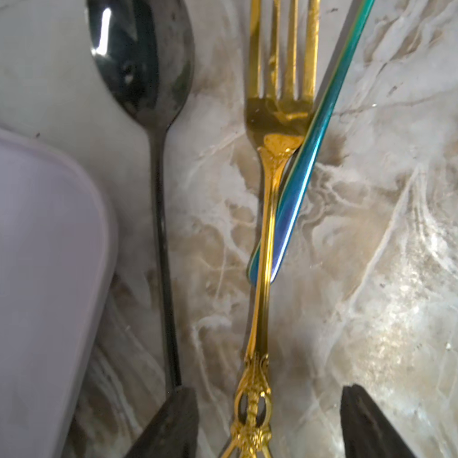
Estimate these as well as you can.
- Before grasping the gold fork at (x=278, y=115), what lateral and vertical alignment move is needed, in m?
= right 0.002, up 0.071
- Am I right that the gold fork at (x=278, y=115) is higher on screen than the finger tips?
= yes
